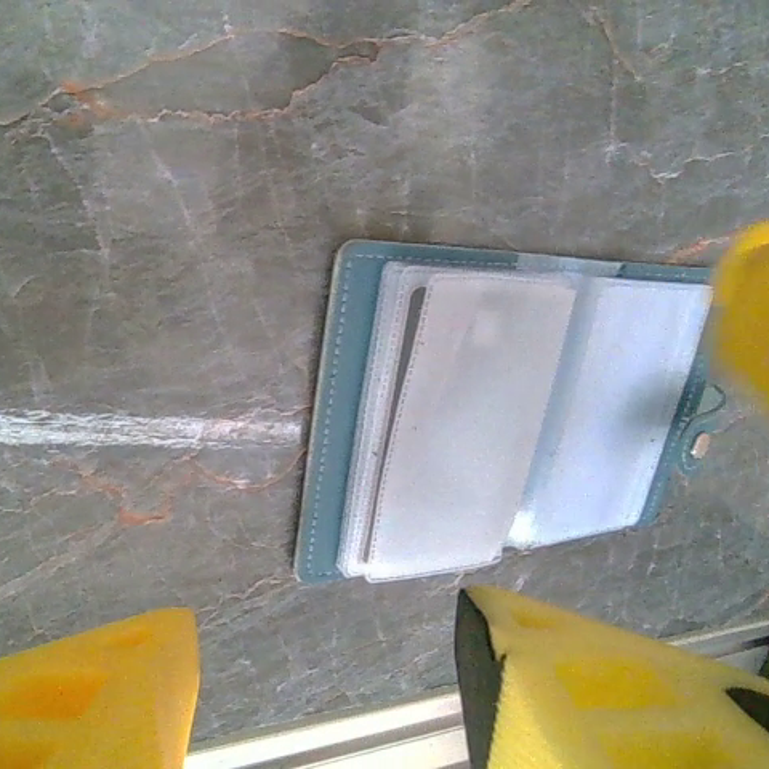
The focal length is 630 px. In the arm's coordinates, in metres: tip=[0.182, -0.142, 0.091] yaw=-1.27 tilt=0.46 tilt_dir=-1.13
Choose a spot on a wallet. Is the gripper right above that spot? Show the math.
Wallet: at (508, 396)
Where the gripper would land: (185, 413)
Offset right in the image ≈ 0.091 m
Offset up in the image ≈ -0.006 m, ignoring height (the point only appears above the landing spot because of the viewpoint)
Image right, in the arm's axes = (cos(yaw), sin(yaw)) = (cos(-1.27), sin(-1.27)) = (0.296, -0.955)
Image up, in the arm's axes = (-sin(yaw), cos(yaw)) = (0.955, 0.296)
Move = offset right × image right + offset up × image up = 0.091 × (0.296, -0.955) + (-0.006) × (0.955, 0.296) = (0.021, -0.089) m
Target = tip + move = (0.182, -0.142) + (0.021, -0.089) = (0.203, -0.231) m
Distance to move = √(0.021² + (-0.089)²) = 0.091 m
Lined up (within 0.02 m)? 0.091 ≥ 0.02, so no
